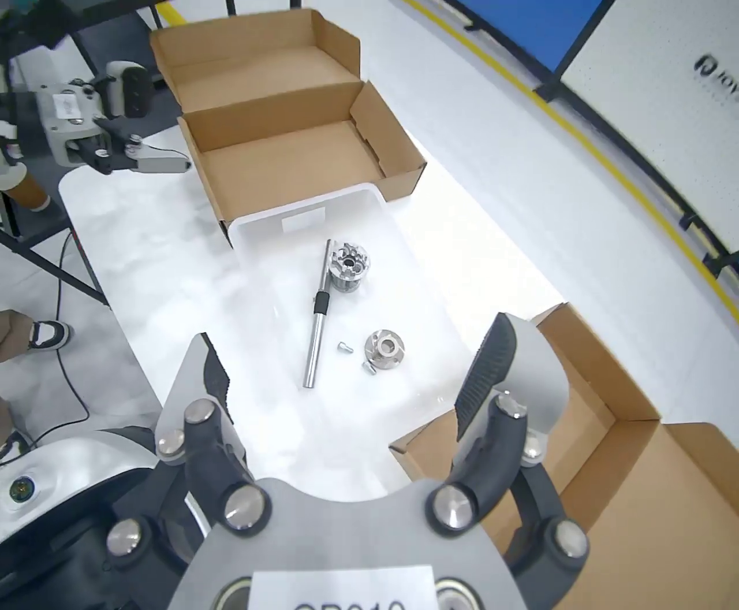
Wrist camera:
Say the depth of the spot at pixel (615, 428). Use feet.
The spot at pixel (615, 428) sits about 1.3 feet away.
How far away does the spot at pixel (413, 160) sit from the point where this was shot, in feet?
Its depth is about 1.4 feet.
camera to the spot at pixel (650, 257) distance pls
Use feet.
The spot at pixel (650, 257) sits about 4.5 feet away.
